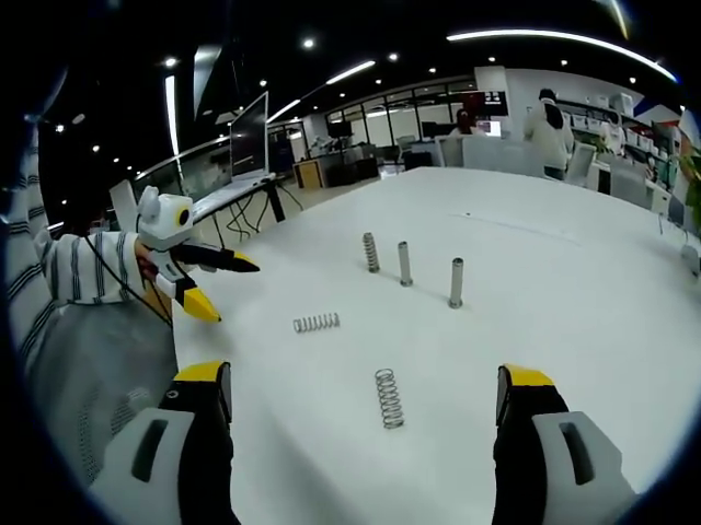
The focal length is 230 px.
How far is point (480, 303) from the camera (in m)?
0.240
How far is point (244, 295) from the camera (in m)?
0.349
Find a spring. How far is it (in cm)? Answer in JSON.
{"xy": [322, 322], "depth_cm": 26.7}
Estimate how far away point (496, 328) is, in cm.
20.4
